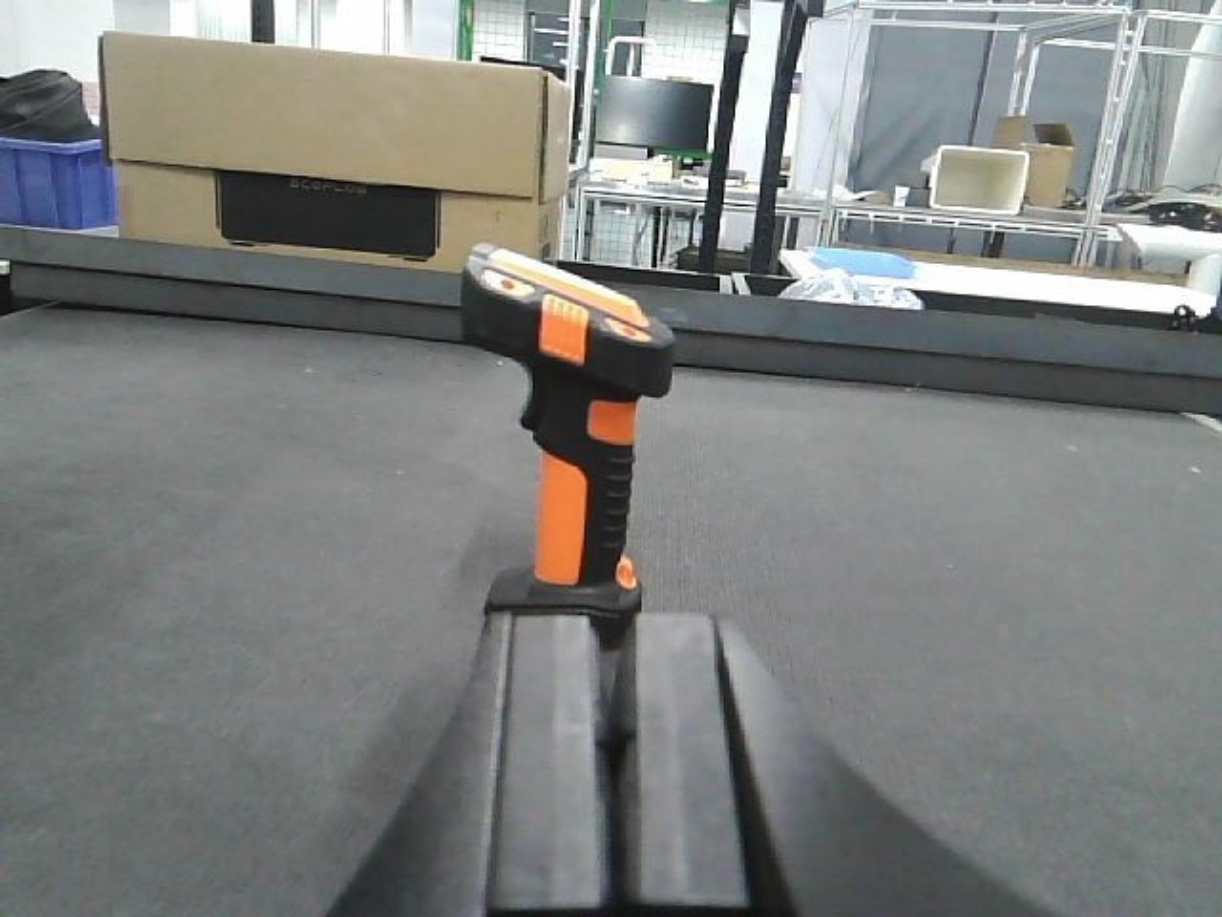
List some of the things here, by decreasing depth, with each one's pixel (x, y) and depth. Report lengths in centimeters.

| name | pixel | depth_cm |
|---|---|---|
| black bag | [39, 106] | 169.8 |
| blue plastic crate | [63, 186] | 165.2 |
| brown cardboard box | [379, 159] | 101.5 |
| orange black handheld scanner | [589, 352] | 40.7 |

